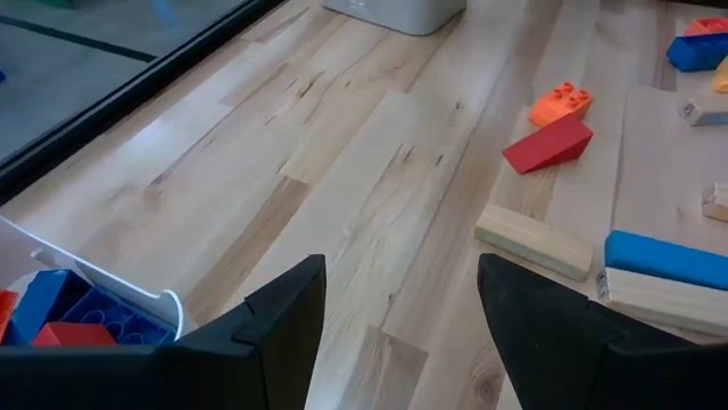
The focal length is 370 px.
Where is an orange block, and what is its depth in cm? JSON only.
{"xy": [567, 100], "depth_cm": 32.4}
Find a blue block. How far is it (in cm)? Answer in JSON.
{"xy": [638, 254], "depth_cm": 23.7}
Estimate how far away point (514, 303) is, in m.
0.08
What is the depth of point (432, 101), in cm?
36.7
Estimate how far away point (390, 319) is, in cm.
23.2
